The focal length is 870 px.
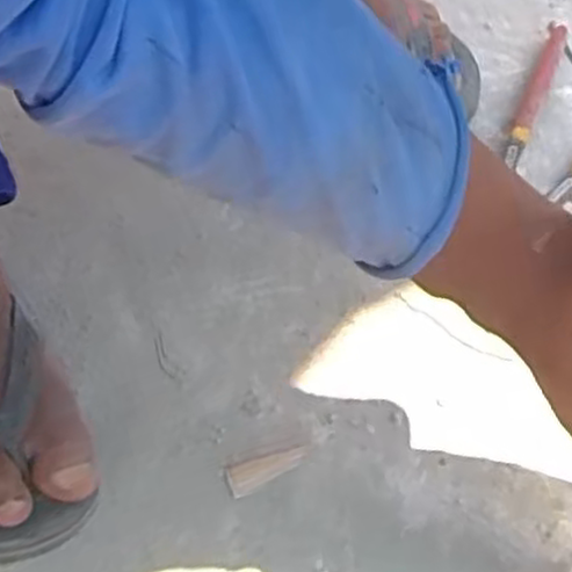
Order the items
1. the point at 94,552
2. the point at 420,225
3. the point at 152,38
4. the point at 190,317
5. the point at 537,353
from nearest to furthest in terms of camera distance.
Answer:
the point at 152,38 → the point at 420,225 → the point at 537,353 → the point at 94,552 → the point at 190,317

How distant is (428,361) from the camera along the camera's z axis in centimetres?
49.3

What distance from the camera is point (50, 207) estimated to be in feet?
1.785

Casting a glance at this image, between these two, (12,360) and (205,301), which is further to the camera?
(205,301)

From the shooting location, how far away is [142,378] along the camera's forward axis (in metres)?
0.484

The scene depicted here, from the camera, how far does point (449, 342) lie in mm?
500

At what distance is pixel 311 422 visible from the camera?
471mm

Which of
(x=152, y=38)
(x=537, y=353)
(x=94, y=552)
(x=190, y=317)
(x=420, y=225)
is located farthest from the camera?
(x=190, y=317)

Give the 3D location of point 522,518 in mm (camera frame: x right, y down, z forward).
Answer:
(123, 121, 443)

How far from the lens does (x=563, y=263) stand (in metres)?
0.336

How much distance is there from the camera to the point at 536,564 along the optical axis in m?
0.430

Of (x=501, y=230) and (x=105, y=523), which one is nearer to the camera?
(x=501, y=230)

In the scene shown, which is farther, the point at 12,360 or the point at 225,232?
the point at 225,232

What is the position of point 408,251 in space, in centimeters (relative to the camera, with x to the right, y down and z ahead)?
(4.5, -1.3, 31.3)

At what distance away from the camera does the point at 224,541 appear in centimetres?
43.5

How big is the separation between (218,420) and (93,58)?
0.270 metres

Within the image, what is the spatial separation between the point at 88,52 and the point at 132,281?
29.5 centimetres

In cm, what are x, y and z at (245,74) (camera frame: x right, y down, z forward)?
(-1.2, -6.3, 26.1)

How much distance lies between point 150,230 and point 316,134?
28.2 cm

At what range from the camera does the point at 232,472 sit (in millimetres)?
451

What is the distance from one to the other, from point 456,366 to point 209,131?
10.85 inches

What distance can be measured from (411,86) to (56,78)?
12.0cm

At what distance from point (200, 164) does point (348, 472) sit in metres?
0.239
